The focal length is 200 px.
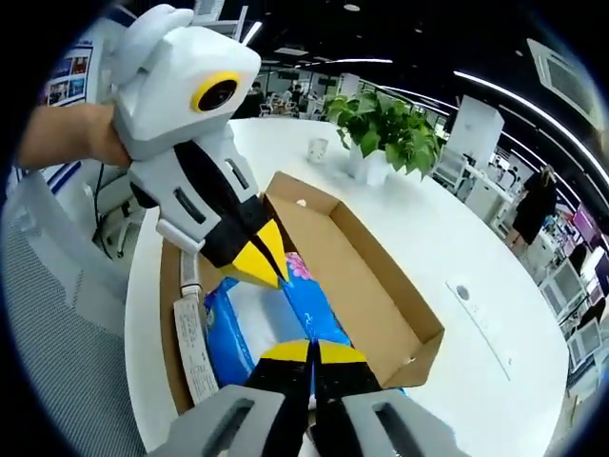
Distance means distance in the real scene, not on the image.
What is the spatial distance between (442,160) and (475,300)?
3.04 meters

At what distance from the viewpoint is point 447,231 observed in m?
0.51

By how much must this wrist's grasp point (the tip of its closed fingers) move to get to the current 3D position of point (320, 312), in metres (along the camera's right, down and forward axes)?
(-0.006, -0.007, 0.011)

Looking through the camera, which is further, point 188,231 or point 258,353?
point 258,353

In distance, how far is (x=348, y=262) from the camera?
292 mm

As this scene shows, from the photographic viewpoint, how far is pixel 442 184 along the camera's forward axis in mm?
2586

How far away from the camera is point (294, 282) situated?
5.94 inches

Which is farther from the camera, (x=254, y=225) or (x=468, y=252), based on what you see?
(x=468, y=252)

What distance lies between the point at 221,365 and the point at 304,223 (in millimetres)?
226

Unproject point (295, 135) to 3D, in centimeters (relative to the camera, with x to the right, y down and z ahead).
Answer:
(-9.0, -58.0, 95.3)

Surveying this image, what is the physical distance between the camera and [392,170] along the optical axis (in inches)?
31.70

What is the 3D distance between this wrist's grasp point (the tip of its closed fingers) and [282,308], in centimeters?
3.6

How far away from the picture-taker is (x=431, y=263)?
389 millimetres

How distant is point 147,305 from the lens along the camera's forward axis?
21.1 centimetres

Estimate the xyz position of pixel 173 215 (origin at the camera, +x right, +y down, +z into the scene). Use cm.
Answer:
(-7.5, -1.6, 8.9)

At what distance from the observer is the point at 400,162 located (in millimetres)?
503

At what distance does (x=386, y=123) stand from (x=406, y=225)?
28.2cm

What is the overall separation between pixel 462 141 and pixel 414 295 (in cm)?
556.2

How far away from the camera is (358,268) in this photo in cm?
29.7

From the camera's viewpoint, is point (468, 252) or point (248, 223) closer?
point (248, 223)

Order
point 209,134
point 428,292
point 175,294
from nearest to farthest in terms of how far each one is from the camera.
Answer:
1. point 209,134
2. point 175,294
3. point 428,292

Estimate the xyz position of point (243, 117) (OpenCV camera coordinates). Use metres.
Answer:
(-0.927, -1.705, 2.184)

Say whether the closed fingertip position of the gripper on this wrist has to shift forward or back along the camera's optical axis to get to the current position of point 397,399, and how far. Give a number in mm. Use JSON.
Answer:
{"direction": "back", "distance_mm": 80}

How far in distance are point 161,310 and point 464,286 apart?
1.746 feet

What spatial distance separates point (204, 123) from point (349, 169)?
0.62 meters

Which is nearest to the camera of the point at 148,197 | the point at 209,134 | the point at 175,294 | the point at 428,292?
the point at 148,197

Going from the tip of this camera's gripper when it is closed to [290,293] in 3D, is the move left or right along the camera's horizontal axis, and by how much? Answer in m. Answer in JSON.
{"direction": "left", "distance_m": 0.027}
